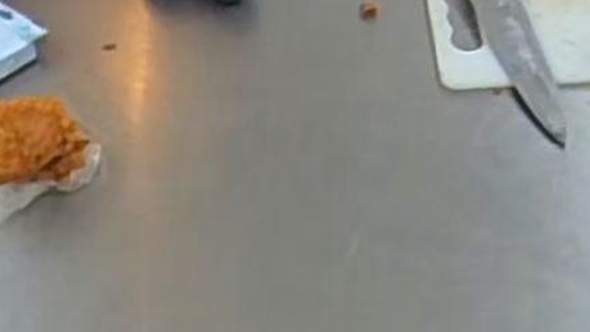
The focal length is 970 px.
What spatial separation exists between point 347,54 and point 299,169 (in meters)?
0.147

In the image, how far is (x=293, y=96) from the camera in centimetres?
92.4

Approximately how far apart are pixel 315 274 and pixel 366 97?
0.208 m

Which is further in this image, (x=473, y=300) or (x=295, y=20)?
(x=295, y=20)

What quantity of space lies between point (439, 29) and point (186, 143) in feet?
0.897

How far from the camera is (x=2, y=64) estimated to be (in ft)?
3.071

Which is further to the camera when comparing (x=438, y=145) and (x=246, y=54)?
(x=246, y=54)

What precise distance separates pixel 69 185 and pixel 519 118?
1.312 feet

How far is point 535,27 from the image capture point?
37.14 inches

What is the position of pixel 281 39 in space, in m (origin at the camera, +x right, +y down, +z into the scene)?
(-0.013, -0.127, 0.973)

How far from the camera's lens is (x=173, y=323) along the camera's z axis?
755 millimetres

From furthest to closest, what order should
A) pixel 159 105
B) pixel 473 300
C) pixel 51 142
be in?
pixel 159 105 > pixel 51 142 > pixel 473 300

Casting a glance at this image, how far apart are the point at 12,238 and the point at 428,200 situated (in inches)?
13.66

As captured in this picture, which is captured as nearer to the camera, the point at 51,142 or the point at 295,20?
the point at 51,142

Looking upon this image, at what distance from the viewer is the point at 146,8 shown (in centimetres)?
102.0

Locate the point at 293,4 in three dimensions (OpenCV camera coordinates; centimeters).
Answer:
(-0.1, -16.6, 99.7)

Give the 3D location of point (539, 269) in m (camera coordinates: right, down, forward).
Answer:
(0.192, 0.081, 0.765)

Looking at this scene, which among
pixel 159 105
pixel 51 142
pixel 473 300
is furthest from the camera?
pixel 159 105

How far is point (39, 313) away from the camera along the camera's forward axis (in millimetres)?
765

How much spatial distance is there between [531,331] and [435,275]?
84mm

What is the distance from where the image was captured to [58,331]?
75.1 centimetres

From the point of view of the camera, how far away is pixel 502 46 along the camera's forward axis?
3.034 ft

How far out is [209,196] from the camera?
2.786 feet
